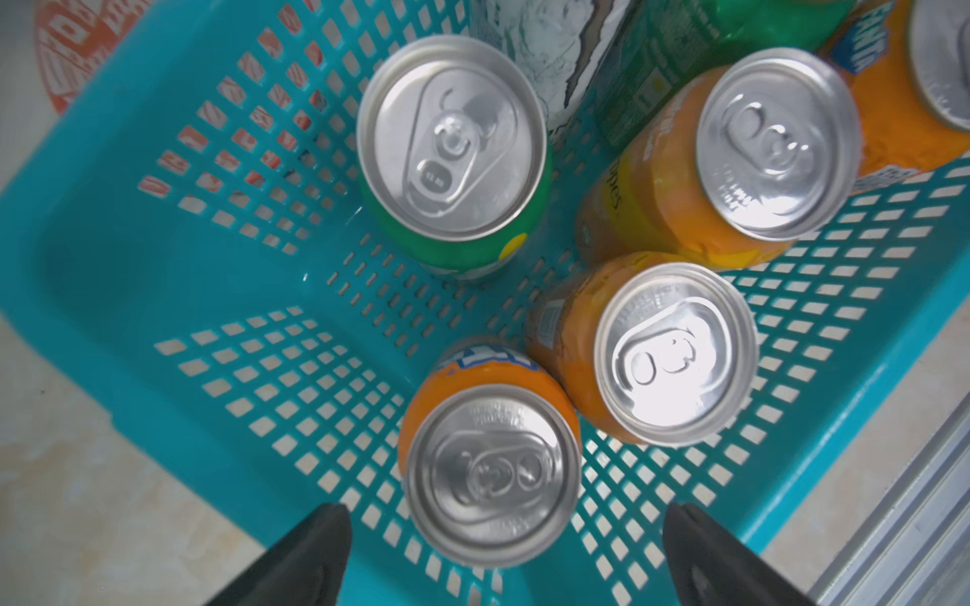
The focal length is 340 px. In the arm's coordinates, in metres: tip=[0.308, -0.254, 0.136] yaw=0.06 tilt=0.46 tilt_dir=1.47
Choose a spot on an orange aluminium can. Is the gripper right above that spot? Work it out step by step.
Orange aluminium can: pixel (494, 475)
Going straight down, the gripper lands at: (493, 495)
Gap right in the picture ≈ 0.000 m
Gap up in the picture ≈ 0.006 m
Picture right, in the arm's axes = (cos(yaw), sin(yaw)) = (cos(0.06), sin(0.06)) = (0.998, 0.060)
Picture up, in the arm's axes = (-sin(yaw), cos(yaw)) = (-0.060, 0.998)
Move = gap right × picture right + gap up × picture up = 0.000 × (0.998, 0.060) + 0.006 × (-0.060, 0.998) = (0.000, 0.006) m
Target = tip + move = (0.308, -0.254) + (0.000, 0.006) = (0.308, -0.248) m
Distance to move = √(0.000² + 0.006²) = 0.006 m
Lined up (within 0.02 m)? 0.006 < 0.02, so yes
